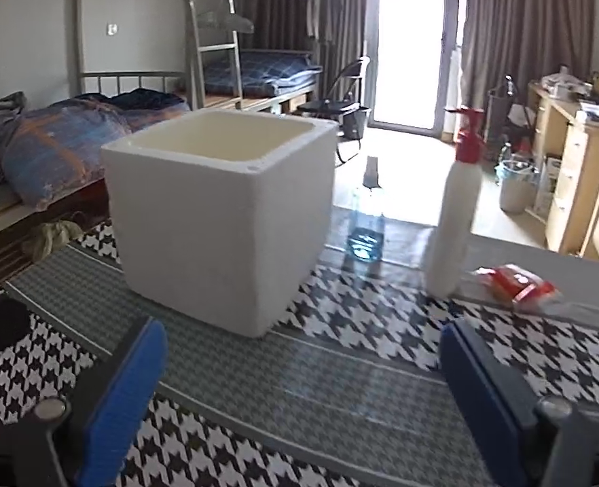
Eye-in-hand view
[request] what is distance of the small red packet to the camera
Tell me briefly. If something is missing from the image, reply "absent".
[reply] Looks like 40.5 centimetres.
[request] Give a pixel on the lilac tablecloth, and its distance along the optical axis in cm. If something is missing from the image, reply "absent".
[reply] absent
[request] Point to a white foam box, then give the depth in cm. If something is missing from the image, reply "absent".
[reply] (227, 219), 31.2 centimetres
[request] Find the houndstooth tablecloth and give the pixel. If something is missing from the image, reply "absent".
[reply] (233, 483)
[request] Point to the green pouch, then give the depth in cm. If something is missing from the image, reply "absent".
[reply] absent
